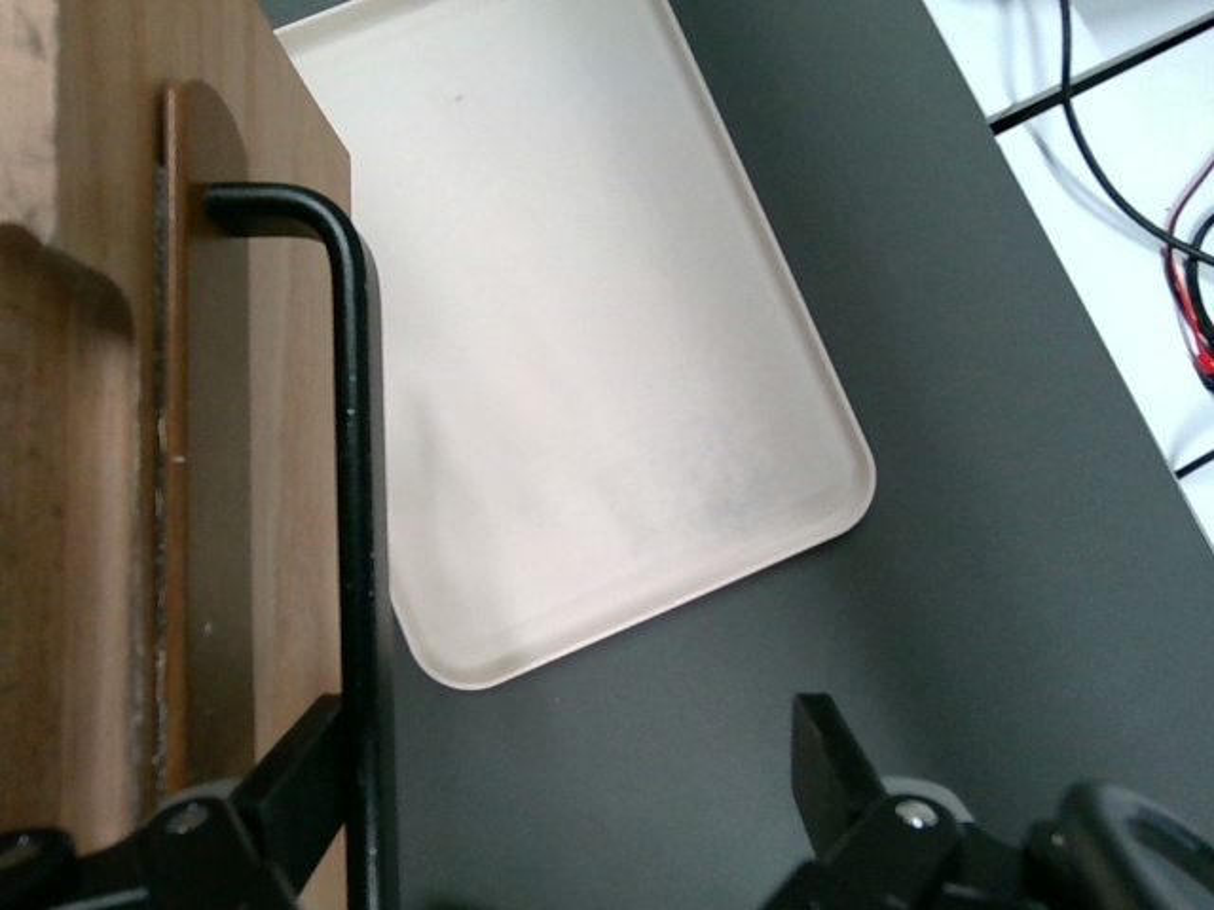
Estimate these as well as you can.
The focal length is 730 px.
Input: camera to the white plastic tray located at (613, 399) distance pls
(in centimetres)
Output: 41.4 centimetres
